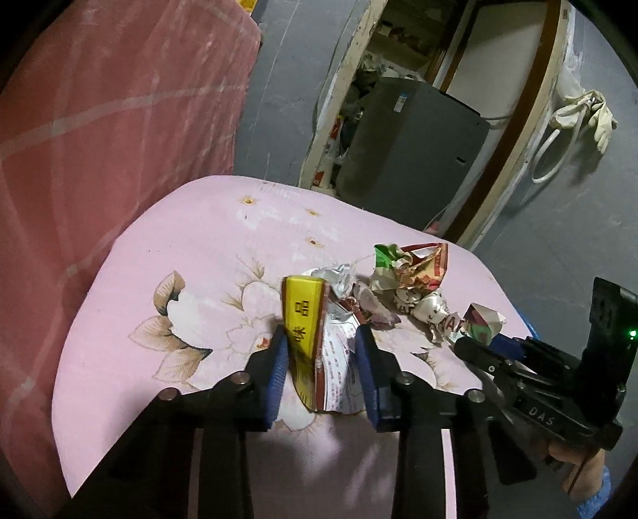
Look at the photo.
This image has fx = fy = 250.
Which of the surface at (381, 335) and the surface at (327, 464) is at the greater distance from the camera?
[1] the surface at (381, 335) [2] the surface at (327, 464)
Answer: 1
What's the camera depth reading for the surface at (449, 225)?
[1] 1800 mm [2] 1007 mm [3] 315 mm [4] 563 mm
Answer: 2
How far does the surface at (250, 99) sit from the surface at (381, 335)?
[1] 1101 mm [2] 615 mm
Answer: 2
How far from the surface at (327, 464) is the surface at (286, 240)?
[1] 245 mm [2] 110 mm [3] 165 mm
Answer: 3
